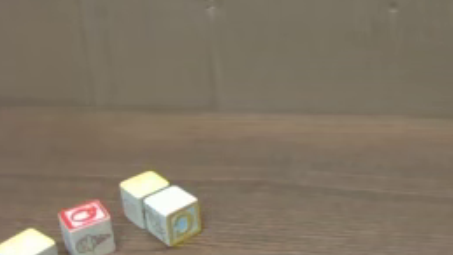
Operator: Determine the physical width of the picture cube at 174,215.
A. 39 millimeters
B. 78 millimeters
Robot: A
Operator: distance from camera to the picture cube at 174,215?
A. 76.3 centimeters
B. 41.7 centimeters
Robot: B
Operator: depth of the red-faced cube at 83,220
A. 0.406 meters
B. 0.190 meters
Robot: A
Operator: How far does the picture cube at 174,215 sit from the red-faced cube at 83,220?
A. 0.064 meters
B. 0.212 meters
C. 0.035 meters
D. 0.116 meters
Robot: A
